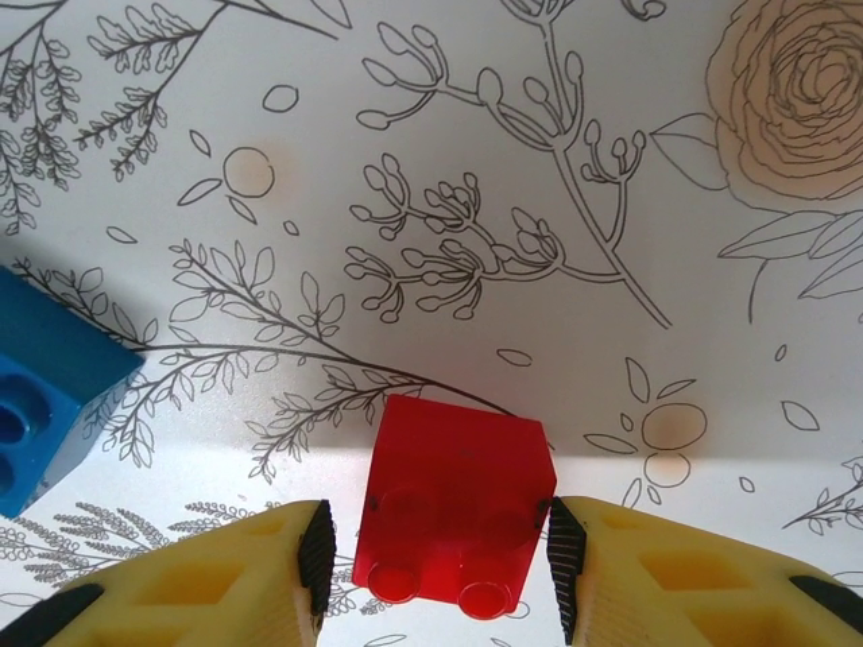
If you guide a person sharing the camera's view toward the blue brick at pixel (41, 406) by clock directions, with 12 straight ahead, is it closer to 3 o'clock or 9 o'clock? -> 9 o'clock
If the robot grabbed the red brick at pixel (459, 472) when it meant to grab the blue brick at pixel (41, 406), did it err to the left or right? -> right
